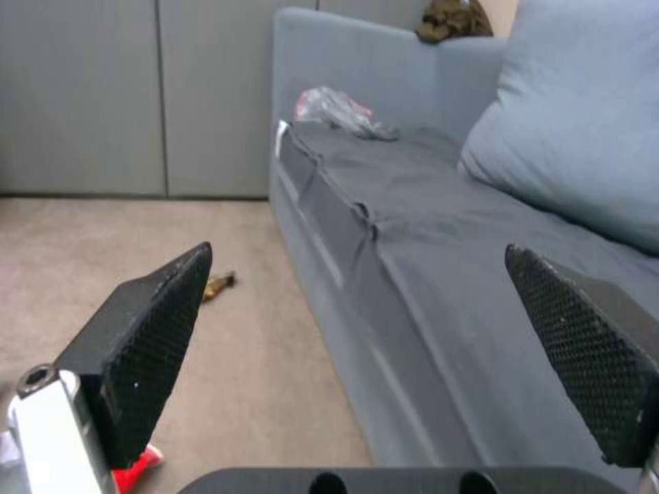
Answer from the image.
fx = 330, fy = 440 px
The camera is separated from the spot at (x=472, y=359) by 12.5 inches.
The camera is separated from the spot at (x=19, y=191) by 51.4 inches.
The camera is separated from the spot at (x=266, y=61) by 55.7 inches.
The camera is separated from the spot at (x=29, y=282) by 34.6 inches.
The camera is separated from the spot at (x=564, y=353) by 3.6 inches.
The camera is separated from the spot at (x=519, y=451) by 10.3 inches.
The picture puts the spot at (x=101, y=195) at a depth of 54.8 inches.
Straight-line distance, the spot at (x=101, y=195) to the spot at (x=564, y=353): 65.4 inches.
